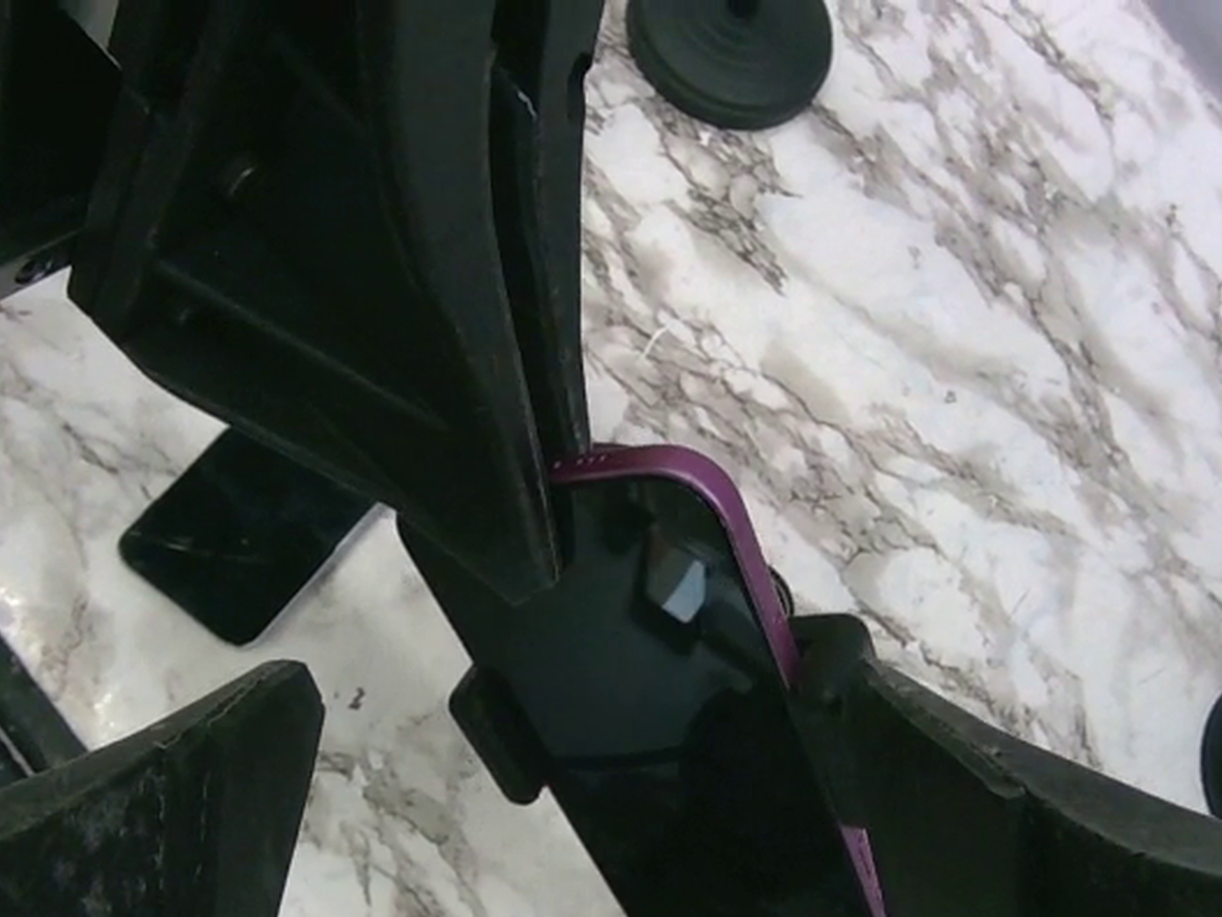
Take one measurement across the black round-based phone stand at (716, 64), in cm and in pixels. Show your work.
Physical size ≈ 10.1 cm
Edges: (639, 64), (827, 64)
Size in pixels = 827 − 639 = 188 px
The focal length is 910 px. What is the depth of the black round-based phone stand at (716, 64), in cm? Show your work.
Distance = focal length × physical size / size in pixels = 910 × 10.1 / 188 = 48.9 cm
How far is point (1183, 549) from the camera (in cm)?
48.3
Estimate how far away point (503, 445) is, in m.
0.14
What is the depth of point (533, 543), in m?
0.15
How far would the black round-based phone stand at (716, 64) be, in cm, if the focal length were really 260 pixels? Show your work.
Distance = focal length × physical size / size in pixels = 260 × 10.1 / 188 = 14.0 cm
